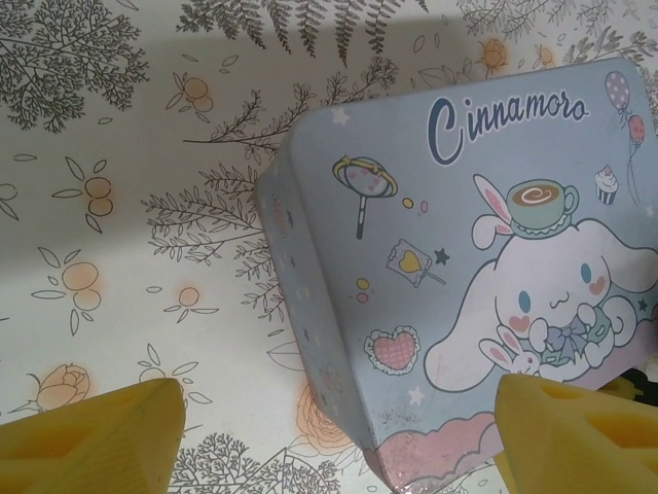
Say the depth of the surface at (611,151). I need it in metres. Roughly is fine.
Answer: 0.17 m.
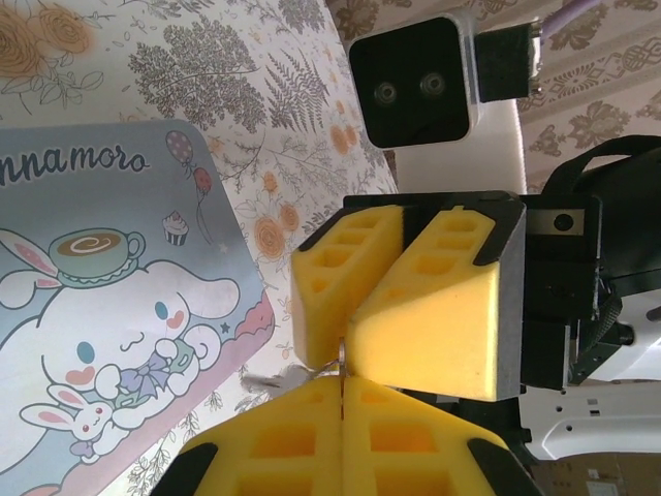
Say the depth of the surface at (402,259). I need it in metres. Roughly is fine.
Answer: 0.11 m.
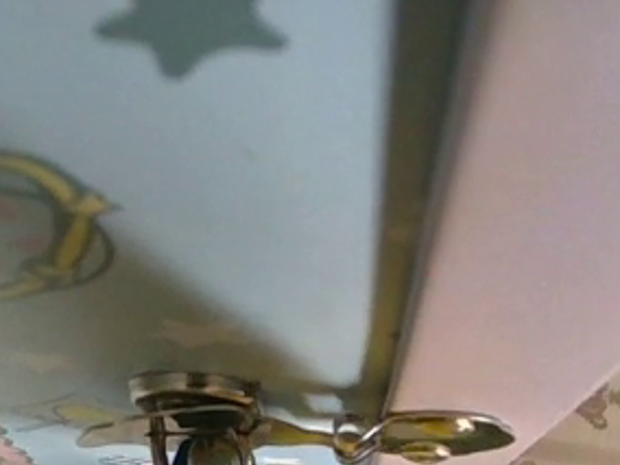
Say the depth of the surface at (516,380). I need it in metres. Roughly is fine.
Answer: 0.08 m.
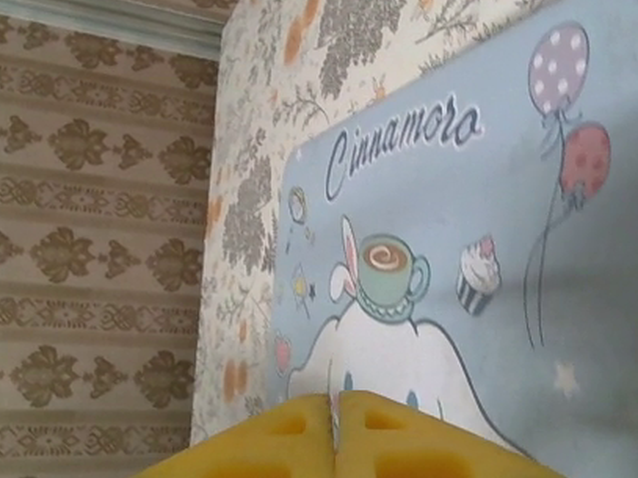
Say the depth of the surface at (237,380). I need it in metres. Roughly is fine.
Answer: 0.54 m.
